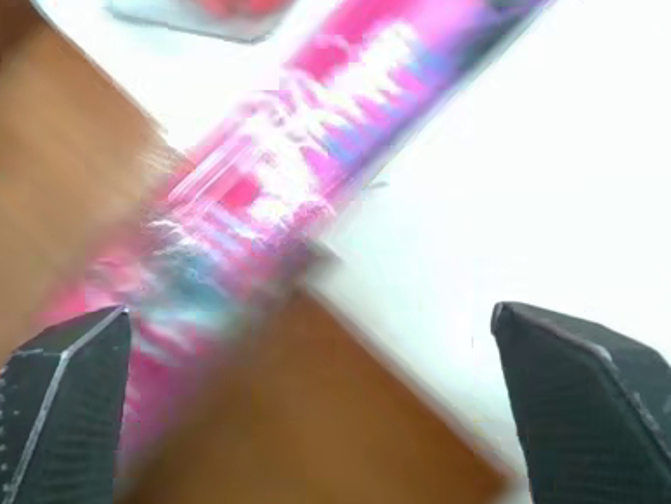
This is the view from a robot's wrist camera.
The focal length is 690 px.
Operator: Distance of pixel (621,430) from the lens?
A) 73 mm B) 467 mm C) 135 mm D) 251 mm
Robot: A
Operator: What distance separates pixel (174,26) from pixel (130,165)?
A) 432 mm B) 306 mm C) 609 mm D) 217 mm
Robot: B
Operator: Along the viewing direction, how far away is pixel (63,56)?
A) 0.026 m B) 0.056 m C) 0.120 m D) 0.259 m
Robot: D
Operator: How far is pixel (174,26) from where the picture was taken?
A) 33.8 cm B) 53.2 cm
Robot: B
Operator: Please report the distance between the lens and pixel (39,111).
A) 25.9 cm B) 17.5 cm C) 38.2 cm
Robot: A
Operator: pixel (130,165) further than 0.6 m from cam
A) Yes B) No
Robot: B
